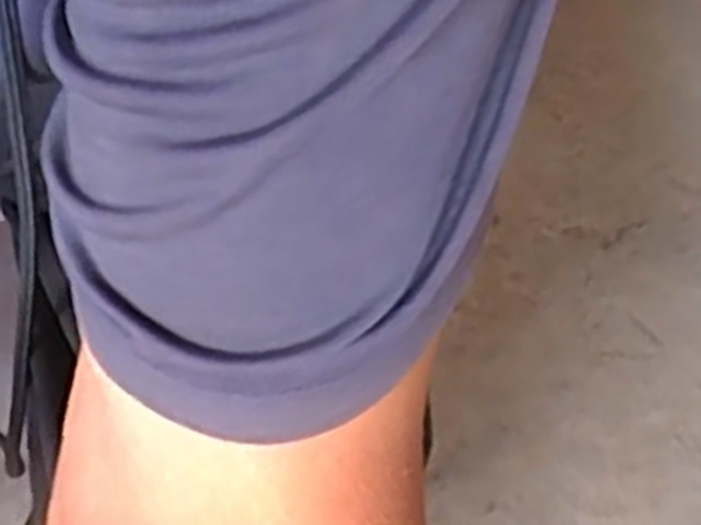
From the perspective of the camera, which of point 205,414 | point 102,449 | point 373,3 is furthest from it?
point 102,449

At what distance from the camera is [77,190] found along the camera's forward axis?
0.557 ft

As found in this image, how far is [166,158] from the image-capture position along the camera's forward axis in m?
0.152

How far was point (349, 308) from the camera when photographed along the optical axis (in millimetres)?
163

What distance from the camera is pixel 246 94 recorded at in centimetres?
14.7

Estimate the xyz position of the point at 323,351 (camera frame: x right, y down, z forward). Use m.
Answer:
(-0.004, 0.015, 0.164)

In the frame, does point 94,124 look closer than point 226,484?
Yes

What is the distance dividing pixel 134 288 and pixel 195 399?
0.023 meters

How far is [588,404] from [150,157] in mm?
701

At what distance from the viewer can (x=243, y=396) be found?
0.557 ft

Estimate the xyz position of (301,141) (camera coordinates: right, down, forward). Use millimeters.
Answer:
(-7, -18, 149)

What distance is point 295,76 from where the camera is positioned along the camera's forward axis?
5.76 inches

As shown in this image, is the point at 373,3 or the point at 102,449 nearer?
the point at 373,3

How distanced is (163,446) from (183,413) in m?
0.011

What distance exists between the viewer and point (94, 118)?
160 mm

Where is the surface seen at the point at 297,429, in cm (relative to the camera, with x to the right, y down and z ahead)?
(-0.9, 2.9, 17.6)

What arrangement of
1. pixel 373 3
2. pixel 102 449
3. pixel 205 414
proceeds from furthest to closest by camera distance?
1. pixel 102 449
2. pixel 205 414
3. pixel 373 3

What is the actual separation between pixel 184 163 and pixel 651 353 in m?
0.710

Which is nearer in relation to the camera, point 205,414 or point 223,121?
point 223,121

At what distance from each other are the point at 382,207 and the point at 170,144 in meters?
0.033

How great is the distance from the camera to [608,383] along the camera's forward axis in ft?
2.674

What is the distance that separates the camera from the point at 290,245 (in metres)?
0.157

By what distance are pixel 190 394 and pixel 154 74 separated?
55mm
